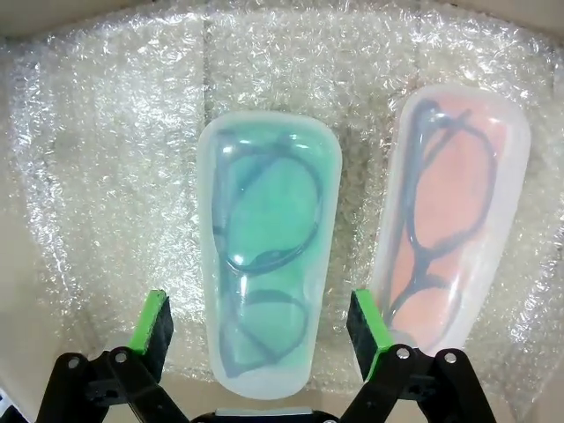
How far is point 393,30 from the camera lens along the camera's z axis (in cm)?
11.7

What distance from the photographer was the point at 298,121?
13.2 centimetres

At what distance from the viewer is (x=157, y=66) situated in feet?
0.436

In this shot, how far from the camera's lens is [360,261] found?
0.159 metres

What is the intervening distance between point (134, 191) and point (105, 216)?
0.029 metres

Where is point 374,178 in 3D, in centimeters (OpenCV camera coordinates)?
(4.3, -1.8, 14.3)

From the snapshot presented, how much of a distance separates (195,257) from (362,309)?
97 millimetres

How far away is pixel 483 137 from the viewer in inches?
4.50

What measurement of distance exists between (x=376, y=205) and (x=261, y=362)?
0.111m

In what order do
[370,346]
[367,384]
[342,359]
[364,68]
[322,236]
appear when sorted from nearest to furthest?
[367,384], [370,346], [364,68], [322,236], [342,359]

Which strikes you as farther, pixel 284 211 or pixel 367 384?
pixel 284 211

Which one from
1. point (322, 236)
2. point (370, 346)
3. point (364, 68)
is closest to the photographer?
point (370, 346)

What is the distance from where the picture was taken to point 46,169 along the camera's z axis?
163mm

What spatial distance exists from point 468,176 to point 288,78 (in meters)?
0.089

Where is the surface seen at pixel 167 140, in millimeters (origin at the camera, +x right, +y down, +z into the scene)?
(-57, -39, 149)

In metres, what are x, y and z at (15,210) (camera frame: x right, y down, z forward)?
(-0.166, -0.005, 0.148)

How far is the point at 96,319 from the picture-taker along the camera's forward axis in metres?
0.205

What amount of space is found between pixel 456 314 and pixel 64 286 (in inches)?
10.11

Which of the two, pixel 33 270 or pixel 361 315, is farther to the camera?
pixel 33 270

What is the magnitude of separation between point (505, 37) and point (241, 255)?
0.559 ft

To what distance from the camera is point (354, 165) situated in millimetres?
143

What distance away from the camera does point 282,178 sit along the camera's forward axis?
135 mm

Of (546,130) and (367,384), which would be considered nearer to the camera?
(367,384)
